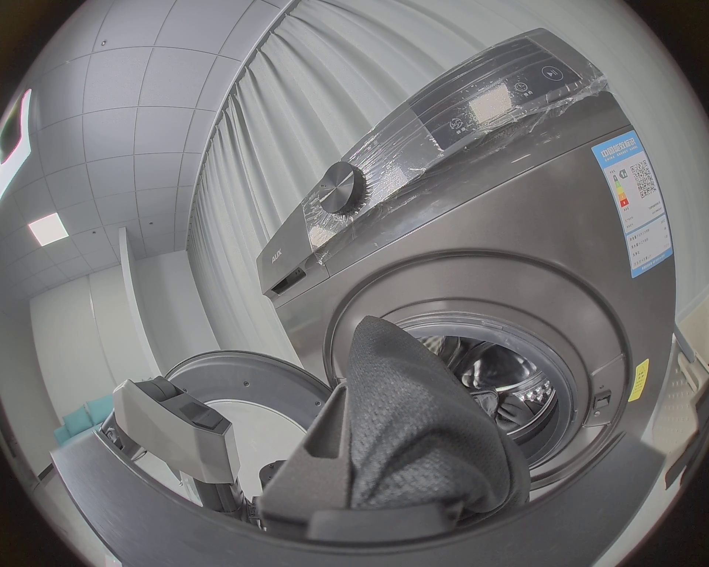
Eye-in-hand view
(1) Between the point at (x=237, y=317) and the point at (x=502, y=205), how far is it?
A: 241.5 centimetres
B: 489.1 centimetres
Solution: A: 241.5 centimetres
(2) Checking: how far is the point at (x=254, y=237) from my camera right now?
A: 210.5 centimetres
B: 133.4 centimetres
C: 332.3 centimetres
Solution: B: 133.4 centimetres
(3) Say how far the point at (x=295, y=230) is from the point at (x=260, y=415).
A: 49.0 centimetres
B: 13.9 centimetres
C: 32.2 centimetres
D: 21.2 centimetres
Solution: C: 32.2 centimetres
(4) depth from camera for the point at (x=188, y=383)
A: 5.7 centimetres
B: 25.0 centimetres
C: 11.9 centimetres
D: 2.7 centimetres
Solution: B: 25.0 centimetres
(5) Please report the distance between the lens and the point at (x=485, y=180).
A: 22.4 centimetres
B: 12.4 centimetres
C: 40.4 centimetres
Solution: B: 12.4 centimetres
